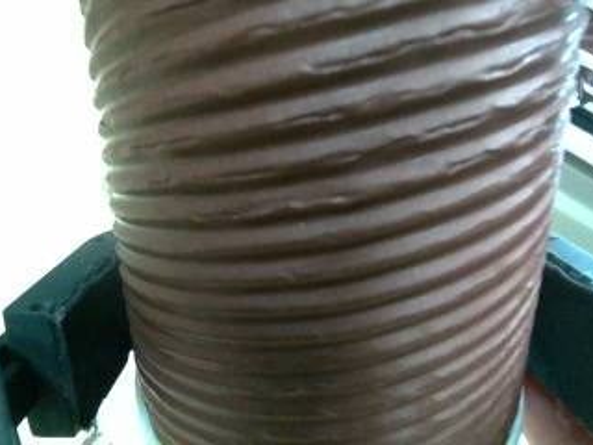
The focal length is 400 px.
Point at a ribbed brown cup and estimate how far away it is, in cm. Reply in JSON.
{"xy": [328, 230], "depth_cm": 4.8}
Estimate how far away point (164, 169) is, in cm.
5.2
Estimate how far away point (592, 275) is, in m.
0.07
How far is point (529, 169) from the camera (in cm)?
5.3
